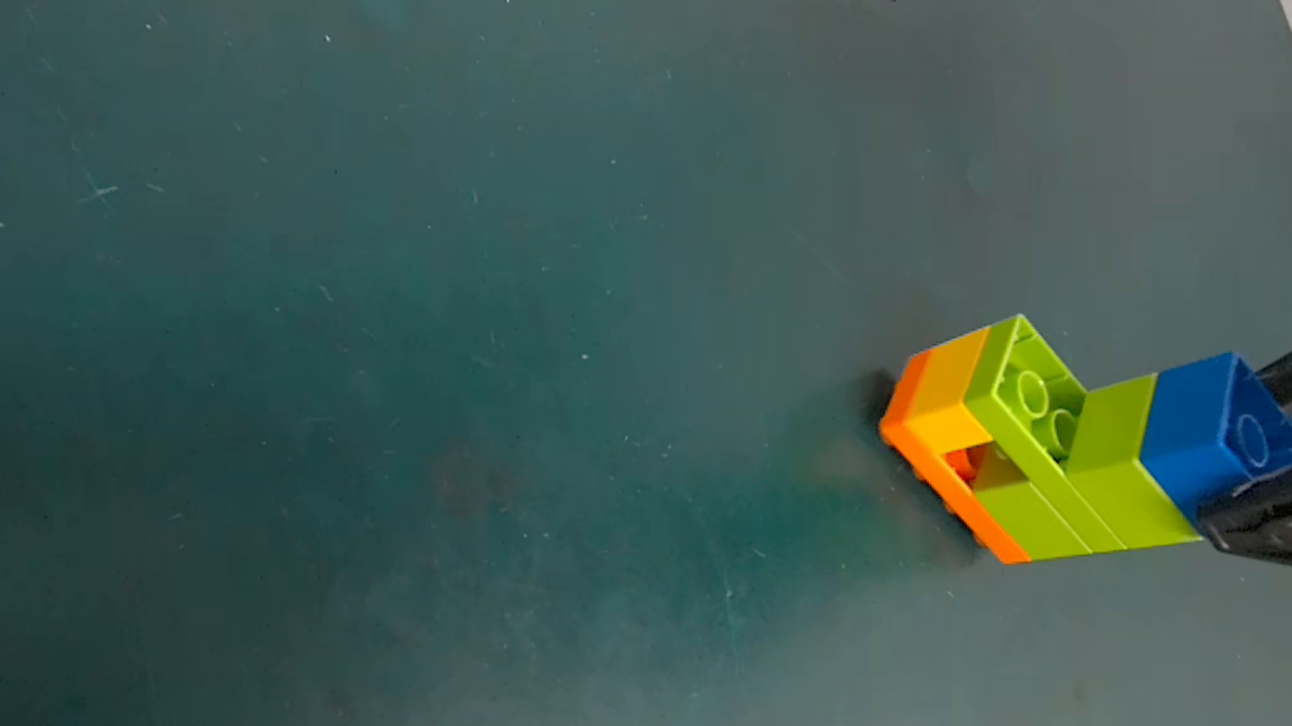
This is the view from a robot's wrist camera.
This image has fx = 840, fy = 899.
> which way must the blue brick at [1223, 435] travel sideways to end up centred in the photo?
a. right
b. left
b
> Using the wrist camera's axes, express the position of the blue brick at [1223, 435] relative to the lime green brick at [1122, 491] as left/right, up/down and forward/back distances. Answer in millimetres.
Right 10 mm, up 14 mm, back 21 mm
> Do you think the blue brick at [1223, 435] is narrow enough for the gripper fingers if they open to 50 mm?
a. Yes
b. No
a
